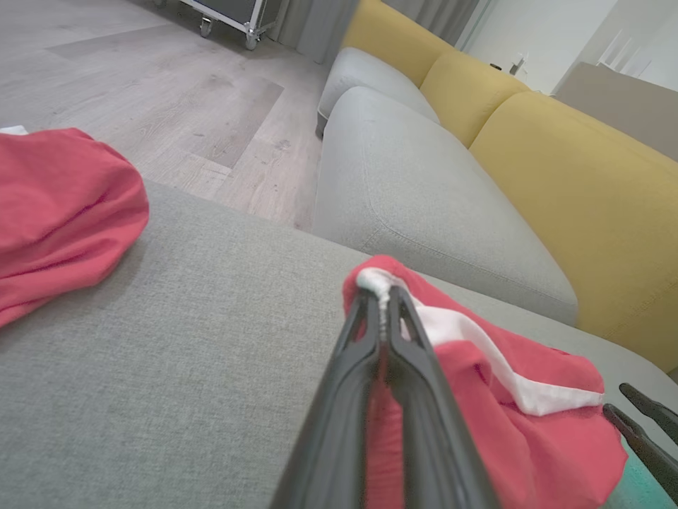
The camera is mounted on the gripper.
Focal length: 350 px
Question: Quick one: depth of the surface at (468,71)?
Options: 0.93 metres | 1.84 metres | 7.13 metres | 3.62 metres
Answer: 1.84 metres

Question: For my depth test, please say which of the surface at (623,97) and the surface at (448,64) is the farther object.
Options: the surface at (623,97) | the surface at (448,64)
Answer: the surface at (448,64)

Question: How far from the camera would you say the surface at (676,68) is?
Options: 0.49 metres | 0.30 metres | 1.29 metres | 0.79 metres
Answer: 1.29 metres

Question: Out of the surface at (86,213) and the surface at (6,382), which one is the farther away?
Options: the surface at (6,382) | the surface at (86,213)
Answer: the surface at (86,213)

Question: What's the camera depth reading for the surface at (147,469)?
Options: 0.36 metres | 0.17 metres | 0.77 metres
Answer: 0.17 metres

